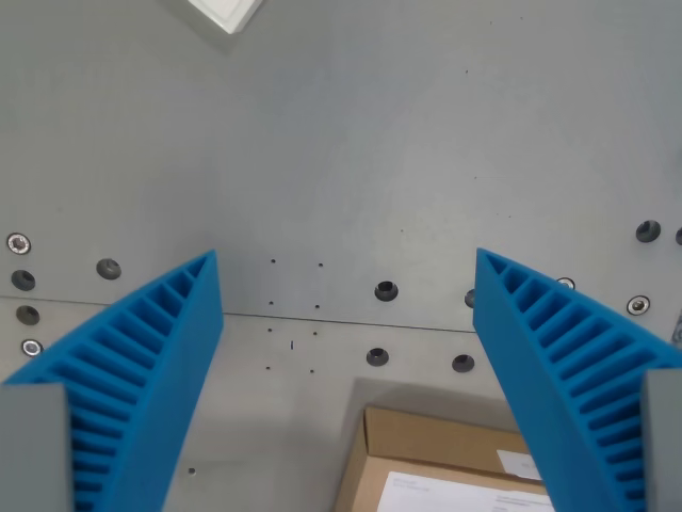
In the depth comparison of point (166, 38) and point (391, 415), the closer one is point (166, 38).
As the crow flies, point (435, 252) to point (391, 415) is 5.8 inches.
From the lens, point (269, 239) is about 18.9 inches away.
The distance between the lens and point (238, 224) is 18.7 inches.
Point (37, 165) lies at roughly 17.9 inches from the camera.
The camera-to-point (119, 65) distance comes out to 16.7 inches.
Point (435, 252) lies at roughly 19.1 inches from the camera.
